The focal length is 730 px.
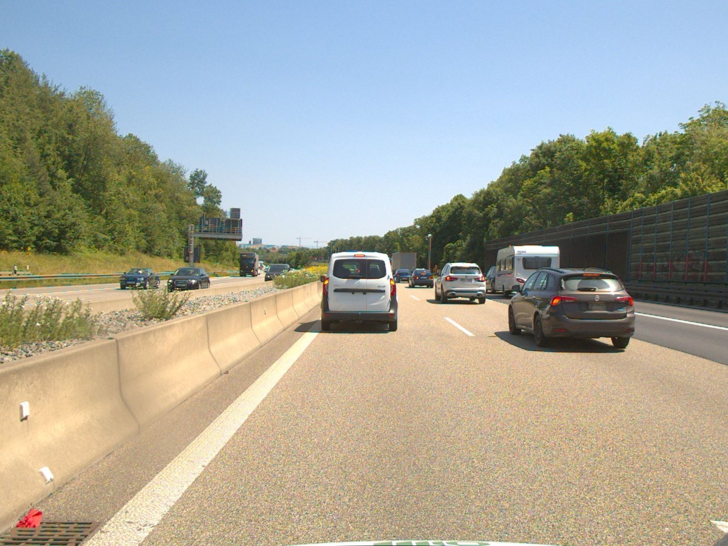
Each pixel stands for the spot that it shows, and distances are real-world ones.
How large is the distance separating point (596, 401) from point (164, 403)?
467 centimetres

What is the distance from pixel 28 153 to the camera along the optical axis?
6888 cm

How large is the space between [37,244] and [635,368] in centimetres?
6682

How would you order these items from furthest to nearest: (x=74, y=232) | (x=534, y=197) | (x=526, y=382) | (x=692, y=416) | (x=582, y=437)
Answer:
(x=534, y=197)
(x=74, y=232)
(x=526, y=382)
(x=692, y=416)
(x=582, y=437)

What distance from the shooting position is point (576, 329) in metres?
12.9

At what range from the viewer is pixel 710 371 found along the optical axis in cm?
1050

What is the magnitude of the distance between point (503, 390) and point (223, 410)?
3.36 meters

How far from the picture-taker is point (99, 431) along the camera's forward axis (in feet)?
18.9

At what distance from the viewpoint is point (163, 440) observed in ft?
20.5

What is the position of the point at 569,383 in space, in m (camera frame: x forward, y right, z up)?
(9.35, 2.64, -1.35)

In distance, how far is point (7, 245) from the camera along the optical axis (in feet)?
201

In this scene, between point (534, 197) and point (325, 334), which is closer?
point (325, 334)

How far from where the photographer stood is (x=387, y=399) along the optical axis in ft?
26.9

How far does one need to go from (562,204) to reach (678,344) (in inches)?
2171

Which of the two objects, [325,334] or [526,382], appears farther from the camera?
[325,334]

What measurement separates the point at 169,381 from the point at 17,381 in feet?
10.4

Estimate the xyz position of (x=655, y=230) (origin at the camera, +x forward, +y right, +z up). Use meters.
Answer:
(39.53, 15.92, 2.19)

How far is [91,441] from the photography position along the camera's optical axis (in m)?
5.56

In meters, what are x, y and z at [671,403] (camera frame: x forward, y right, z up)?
(8.02, 3.40, -1.38)

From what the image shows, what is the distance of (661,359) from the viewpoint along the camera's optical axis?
39.0 feet

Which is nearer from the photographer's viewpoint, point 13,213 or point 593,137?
point 13,213

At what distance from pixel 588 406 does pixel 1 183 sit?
201 feet

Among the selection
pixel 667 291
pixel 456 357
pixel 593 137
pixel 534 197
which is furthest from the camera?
pixel 534 197
